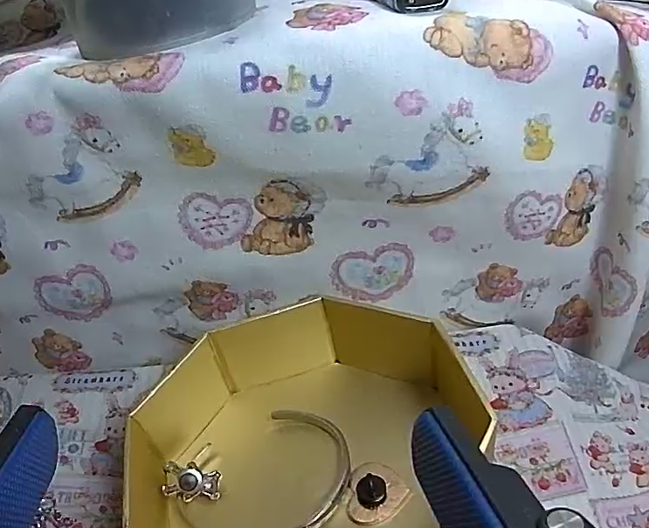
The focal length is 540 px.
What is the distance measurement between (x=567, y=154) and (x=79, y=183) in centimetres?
19.3

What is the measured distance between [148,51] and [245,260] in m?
0.092

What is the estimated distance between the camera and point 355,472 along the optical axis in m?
0.188

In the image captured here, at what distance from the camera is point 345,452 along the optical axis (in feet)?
0.633

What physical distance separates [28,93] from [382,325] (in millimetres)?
159

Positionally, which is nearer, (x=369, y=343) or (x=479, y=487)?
(x=479, y=487)

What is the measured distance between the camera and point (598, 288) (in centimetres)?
24.1

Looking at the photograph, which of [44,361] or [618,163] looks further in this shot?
[44,361]

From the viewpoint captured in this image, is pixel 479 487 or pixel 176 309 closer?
pixel 479 487

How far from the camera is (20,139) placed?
0.170 m

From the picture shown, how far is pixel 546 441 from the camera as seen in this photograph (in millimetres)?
201

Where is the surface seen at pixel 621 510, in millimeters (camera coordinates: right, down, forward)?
(123, 96, 175)

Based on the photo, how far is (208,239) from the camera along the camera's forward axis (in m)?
0.210

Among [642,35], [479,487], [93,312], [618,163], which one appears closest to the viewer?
[479,487]

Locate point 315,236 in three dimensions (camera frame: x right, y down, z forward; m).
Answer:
(-0.003, -0.011, 0.216)

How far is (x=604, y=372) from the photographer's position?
235 millimetres

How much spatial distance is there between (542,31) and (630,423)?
175 mm

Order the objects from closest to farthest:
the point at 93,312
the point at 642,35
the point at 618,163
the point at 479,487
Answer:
the point at 479,487 < the point at 642,35 < the point at 618,163 < the point at 93,312

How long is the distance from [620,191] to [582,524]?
173 mm

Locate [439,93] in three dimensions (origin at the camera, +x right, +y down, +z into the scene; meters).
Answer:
(0.041, -0.058, 0.175)

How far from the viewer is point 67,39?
0.729 feet

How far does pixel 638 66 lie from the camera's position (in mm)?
171

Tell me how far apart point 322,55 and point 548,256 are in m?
0.136
